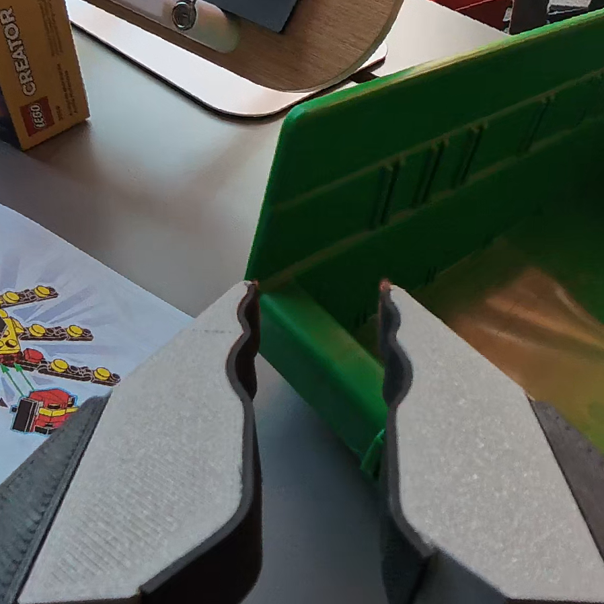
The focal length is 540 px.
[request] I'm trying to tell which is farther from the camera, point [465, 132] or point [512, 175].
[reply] Point [512, 175]
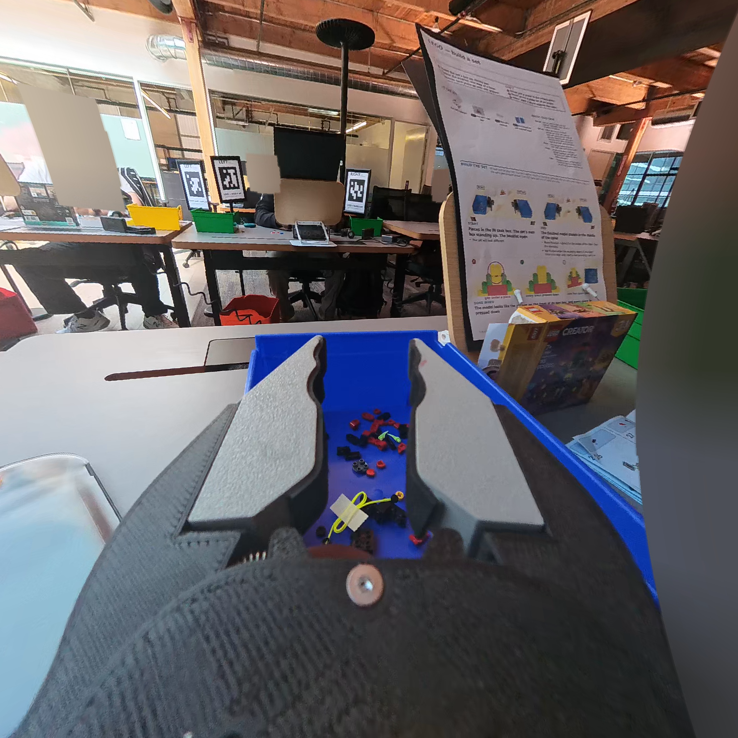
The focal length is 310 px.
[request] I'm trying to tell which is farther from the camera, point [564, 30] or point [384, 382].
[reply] Point [564, 30]
